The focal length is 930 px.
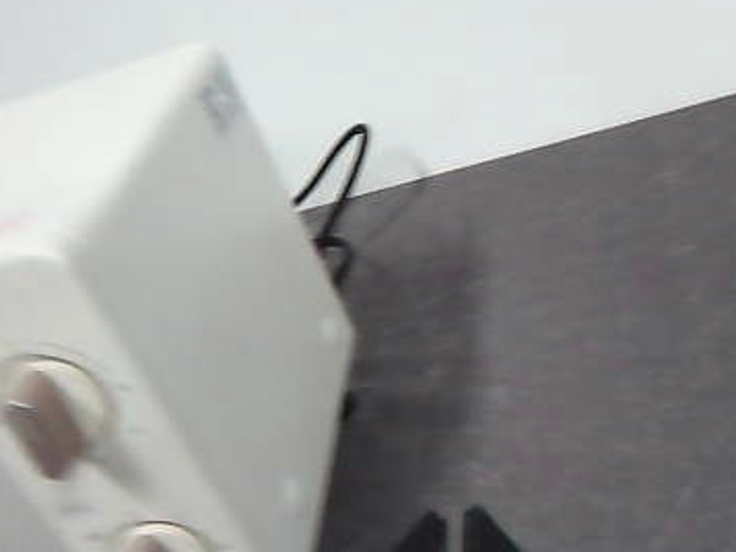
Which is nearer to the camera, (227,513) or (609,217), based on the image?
(227,513)

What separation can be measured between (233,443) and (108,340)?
0.240 feet

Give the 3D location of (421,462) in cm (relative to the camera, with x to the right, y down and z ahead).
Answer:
(2.7, 9.4, 46.1)

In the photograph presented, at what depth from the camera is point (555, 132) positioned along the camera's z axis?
2.422 feet

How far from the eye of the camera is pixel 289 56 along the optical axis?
73.9 cm

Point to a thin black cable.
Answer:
(351,176)

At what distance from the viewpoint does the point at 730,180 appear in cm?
59.3

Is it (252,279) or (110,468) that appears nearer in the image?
(110,468)

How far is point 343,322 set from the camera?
0.511 meters

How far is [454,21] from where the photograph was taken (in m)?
0.705

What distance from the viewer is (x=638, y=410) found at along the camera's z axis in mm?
436

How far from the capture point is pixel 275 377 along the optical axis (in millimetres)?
400

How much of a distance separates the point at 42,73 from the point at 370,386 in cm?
42.0

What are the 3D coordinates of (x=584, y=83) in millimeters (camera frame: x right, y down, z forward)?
(167, -149, 714)

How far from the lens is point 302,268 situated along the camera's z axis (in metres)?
0.469

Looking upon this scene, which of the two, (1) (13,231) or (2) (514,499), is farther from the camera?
(2) (514,499)

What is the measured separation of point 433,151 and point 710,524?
45.6 centimetres

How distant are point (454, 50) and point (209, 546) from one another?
0.482 meters
